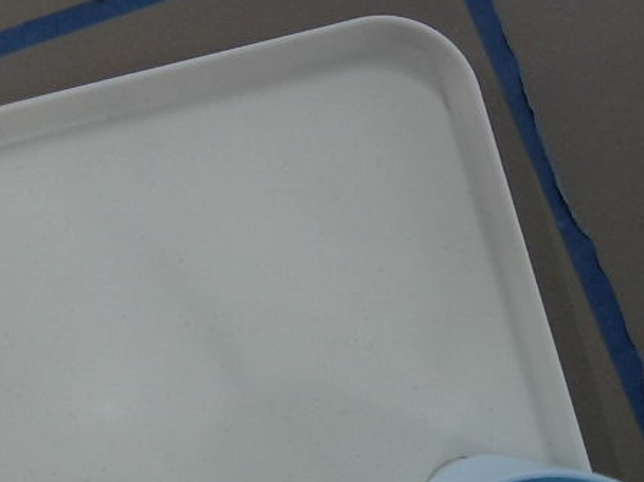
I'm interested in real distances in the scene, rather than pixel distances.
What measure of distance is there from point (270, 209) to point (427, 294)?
64 millimetres

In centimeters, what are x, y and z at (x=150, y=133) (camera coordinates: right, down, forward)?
(-6.2, -3.9, 25.3)

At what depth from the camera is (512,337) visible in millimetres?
232

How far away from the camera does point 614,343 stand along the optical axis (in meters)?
0.230

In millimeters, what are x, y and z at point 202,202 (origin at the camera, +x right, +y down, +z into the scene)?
(-43, -14, 247)

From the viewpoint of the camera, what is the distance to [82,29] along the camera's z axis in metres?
0.262

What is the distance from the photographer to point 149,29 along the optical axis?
26.0cm

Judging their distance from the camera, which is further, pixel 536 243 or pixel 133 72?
pixel 133 72

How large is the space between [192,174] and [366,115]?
6.7 cm

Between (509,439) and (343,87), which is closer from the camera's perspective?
(509,439)

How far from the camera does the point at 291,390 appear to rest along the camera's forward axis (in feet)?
0.770

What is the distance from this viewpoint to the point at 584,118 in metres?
0.244

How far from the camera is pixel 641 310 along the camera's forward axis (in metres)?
0.231

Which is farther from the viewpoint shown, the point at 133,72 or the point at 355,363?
the point at 133,72

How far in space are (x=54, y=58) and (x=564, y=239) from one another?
200mm

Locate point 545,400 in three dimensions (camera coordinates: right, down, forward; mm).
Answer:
(78, 56, 226)

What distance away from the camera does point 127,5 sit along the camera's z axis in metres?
0.262

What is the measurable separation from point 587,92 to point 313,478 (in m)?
0.172

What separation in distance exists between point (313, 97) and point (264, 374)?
103 mm

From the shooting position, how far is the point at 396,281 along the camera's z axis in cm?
23.8

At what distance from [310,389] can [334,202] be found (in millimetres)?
68
